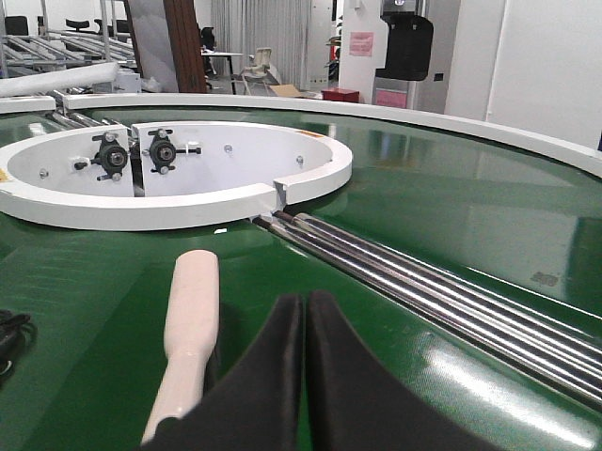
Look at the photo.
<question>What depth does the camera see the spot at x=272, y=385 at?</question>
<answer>The camera is 7.5 centimeters from the spot at x=272, y=385.</answer>
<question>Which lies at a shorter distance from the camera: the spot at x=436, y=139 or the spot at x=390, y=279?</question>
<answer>The spot at x=390, y=279.</answer>
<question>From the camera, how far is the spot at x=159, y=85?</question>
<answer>Around 217.4 centimeters.</answer>
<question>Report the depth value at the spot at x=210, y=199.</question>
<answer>I'd say 61.6 centimeters.</answer>
